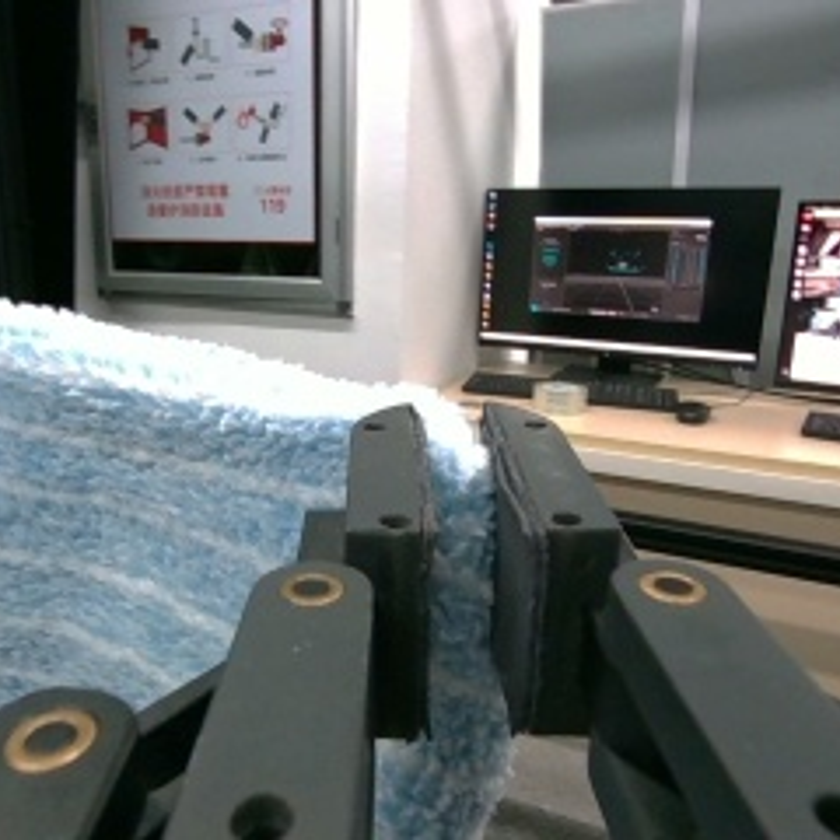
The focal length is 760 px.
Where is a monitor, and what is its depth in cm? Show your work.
Pixel: (624, 267)
Opposite edges: (480, 282), (767, 279)
Size in the image = √((767 − 480)² + (282 − 279)²) = 287 px
Physical size ≈ 60.1 cm
Depth = focal length × physical size / size in the image = 760 × 60.1 / 287 = 159.1 cm
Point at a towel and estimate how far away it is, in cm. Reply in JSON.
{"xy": [78, 523], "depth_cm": 15.7}
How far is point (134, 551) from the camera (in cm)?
15.4
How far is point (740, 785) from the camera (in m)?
0.05
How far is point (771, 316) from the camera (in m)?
1.52
